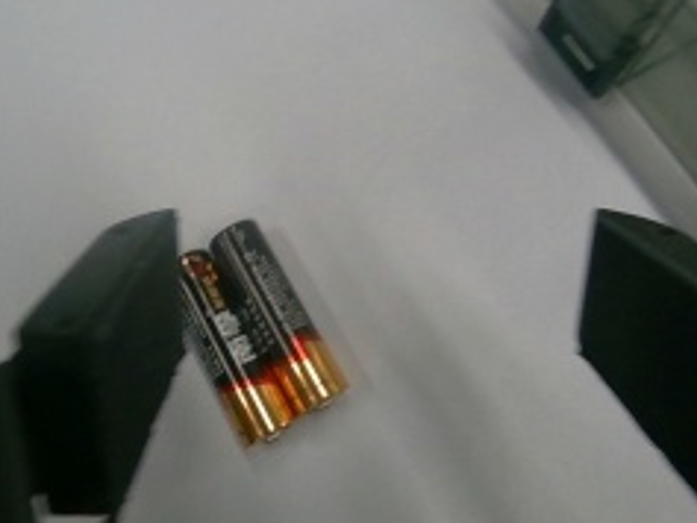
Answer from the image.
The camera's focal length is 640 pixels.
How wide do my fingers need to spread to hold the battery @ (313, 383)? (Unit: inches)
Around 0.4 inches.
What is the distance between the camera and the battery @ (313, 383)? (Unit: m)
Around 0.150 metres.
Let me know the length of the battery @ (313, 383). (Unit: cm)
Around 4.9 centimetres.
